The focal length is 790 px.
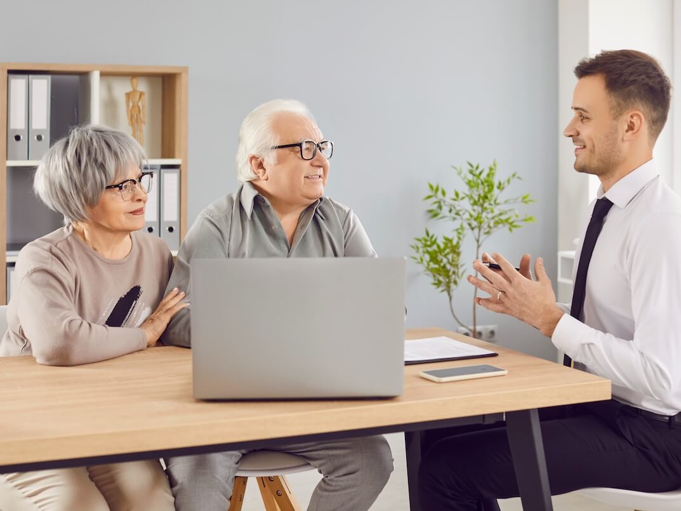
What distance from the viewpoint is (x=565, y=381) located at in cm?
145

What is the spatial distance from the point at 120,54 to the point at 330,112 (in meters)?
0.99

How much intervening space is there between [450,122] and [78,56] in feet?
5.91

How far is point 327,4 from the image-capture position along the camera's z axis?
371 cm

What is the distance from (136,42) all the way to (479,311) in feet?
6.97

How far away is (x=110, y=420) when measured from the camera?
3.90 feet

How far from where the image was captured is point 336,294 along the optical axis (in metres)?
1.26

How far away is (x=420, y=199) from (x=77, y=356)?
2587 mm

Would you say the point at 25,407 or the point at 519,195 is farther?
the point at 519,195

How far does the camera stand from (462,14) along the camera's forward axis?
3.98 metres

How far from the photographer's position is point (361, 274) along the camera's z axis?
49.6 inches

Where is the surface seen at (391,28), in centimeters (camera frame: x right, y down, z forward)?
(25, -110, 384)

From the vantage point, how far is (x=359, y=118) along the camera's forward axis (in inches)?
150

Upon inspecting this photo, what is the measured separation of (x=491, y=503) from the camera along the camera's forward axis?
1.83 meters

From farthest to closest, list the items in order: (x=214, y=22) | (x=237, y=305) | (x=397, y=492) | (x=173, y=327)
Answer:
(x=214, y=22)
(x=397, y=492)
(x=173, y=327)
(x=237, y=305)

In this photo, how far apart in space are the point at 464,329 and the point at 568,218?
2.61ft

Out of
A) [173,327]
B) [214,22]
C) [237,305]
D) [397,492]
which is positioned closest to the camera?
[237,305]

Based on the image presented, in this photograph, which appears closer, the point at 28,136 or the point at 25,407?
the point at 25,407

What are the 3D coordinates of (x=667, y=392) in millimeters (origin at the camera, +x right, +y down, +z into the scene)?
(679, 284, 1646)

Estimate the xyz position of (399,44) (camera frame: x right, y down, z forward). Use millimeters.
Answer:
(288, -1031, 3863)

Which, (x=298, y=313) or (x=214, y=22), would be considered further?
(x=214, y=22)

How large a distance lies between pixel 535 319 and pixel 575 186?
246cm

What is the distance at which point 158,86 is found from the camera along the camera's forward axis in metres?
3.43
